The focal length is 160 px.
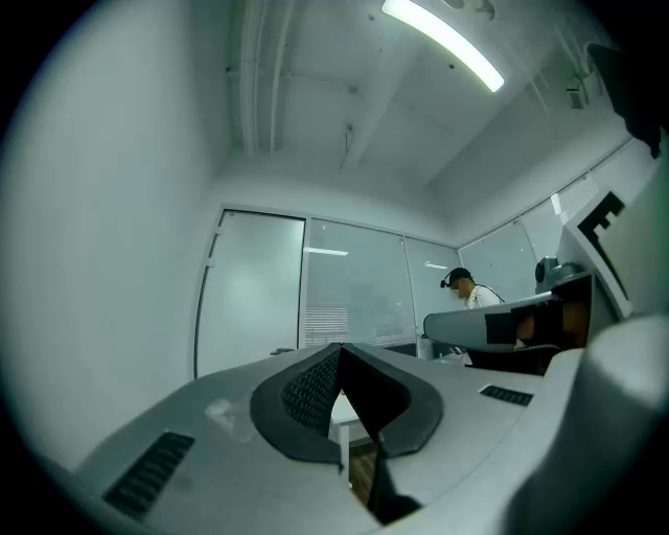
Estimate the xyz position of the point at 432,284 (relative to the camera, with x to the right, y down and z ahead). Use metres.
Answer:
(1.278, 0.250, 1.922)

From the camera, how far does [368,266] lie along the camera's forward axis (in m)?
1.706

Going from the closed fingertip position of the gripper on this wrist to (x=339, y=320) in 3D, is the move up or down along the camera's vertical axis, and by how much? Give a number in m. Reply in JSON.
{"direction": "down", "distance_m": 0.457}

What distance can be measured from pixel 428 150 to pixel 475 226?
145.6 cm

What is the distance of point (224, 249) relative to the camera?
1.306 metres

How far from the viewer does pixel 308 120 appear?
1.619m

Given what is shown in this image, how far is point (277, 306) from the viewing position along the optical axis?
51.85 inches

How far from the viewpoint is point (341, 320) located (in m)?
1.442

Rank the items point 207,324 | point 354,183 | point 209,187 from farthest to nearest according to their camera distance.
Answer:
point 354,183
point 209,187
point 207,324

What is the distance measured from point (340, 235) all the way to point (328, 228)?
0.493 ft

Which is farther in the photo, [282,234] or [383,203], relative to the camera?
[383,203]

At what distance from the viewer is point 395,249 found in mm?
1904

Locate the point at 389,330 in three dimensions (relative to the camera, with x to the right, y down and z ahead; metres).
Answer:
(0.553, 0.683, 1.550)

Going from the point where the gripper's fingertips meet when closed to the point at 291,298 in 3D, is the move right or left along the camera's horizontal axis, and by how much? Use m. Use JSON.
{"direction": "left", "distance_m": 0.421}

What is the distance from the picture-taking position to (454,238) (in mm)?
2442

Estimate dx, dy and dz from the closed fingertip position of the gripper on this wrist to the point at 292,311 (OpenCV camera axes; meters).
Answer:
(-0.406, 0.354, 1.232)

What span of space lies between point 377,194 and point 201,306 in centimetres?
247.1

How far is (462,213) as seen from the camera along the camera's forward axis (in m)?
2.240

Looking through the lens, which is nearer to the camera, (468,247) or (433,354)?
(433,354)

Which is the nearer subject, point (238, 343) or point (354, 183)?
point (238, 343)

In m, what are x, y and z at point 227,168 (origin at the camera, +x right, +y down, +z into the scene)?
(-1.351, -1.205, 1.530)

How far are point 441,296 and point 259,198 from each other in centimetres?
259.0

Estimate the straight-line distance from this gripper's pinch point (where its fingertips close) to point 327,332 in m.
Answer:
1.379

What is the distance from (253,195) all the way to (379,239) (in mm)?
1550

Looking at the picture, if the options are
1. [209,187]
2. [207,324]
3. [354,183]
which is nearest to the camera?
[207,324]

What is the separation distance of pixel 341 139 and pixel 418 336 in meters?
2.829

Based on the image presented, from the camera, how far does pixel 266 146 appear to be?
1806 millimetres
